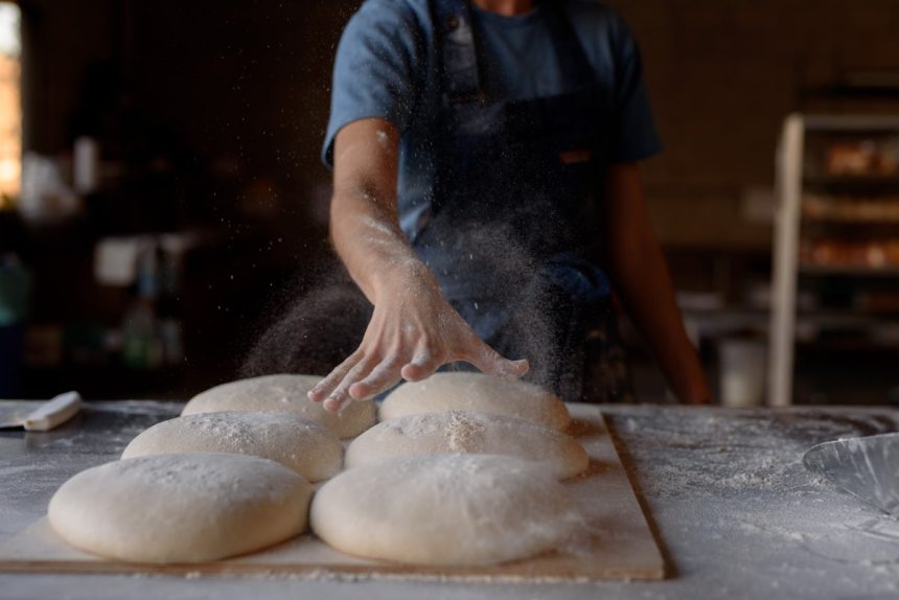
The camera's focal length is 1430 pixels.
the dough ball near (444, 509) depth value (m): 1.25
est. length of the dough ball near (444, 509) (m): 0.23
